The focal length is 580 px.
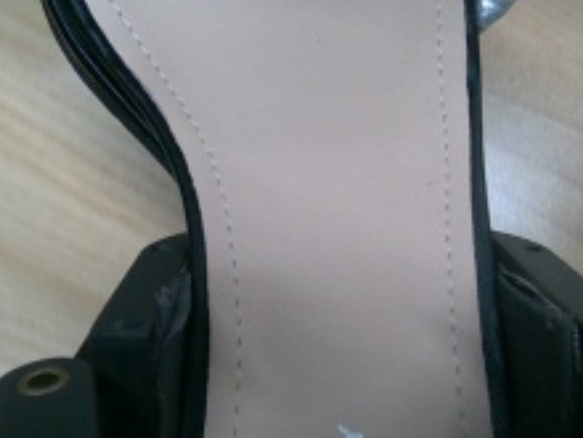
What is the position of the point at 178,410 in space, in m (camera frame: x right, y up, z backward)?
(-0.015, -0.026, -0.078)

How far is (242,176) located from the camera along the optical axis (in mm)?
87

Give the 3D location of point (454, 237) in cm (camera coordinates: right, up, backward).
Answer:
(2.4, -0.3, -8.6)

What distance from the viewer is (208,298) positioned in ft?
0.275

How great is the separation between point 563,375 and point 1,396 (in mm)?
66

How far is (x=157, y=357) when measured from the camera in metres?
0.071

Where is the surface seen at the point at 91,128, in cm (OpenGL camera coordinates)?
(-5.7, 2.6, -16.6)

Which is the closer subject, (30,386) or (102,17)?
(30,386)

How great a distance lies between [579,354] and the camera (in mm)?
69

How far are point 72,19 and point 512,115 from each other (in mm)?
113

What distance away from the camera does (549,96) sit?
154 millimetres

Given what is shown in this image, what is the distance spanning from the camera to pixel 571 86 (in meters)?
0.154

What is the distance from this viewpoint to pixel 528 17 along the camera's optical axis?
6.22 inches

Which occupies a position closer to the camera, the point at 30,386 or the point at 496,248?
the point at 30,386

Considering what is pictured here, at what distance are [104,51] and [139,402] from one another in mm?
53

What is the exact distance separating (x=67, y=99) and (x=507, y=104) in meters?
0.123

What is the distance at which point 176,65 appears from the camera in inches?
3.51

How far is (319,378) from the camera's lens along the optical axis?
3.16 inches

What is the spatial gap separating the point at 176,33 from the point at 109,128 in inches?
3.25
